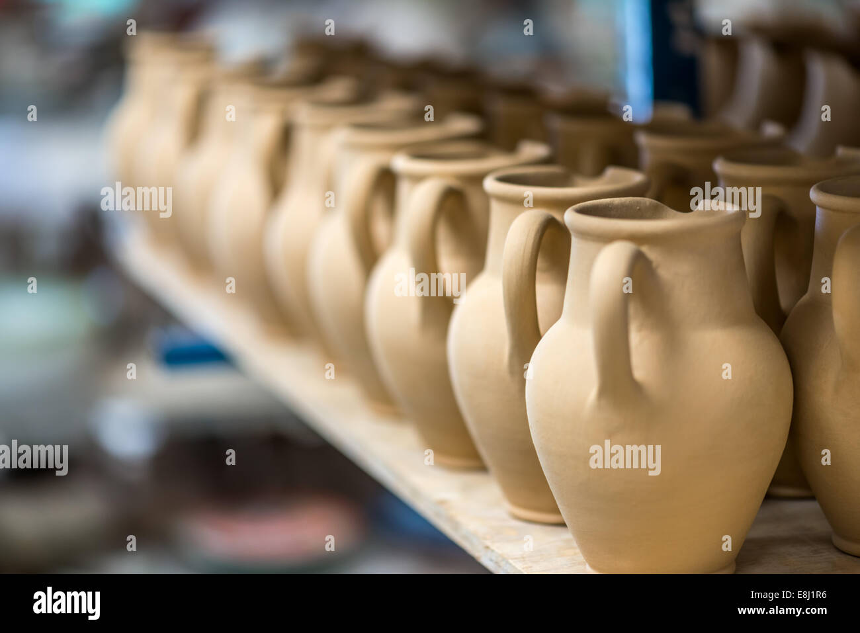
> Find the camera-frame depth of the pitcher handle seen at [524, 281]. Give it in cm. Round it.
Approximately 106 cm.
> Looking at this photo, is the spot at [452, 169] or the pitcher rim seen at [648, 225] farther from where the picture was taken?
Looks like the spot at [452, 169].
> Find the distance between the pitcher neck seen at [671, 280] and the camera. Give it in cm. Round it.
Somewhere near 100 cm.
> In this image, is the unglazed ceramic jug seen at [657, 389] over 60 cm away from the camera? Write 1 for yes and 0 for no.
1
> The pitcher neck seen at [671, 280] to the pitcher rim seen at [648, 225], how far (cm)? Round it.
Around 3 cm, point to point.
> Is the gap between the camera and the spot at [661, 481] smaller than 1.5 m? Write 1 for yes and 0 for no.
1
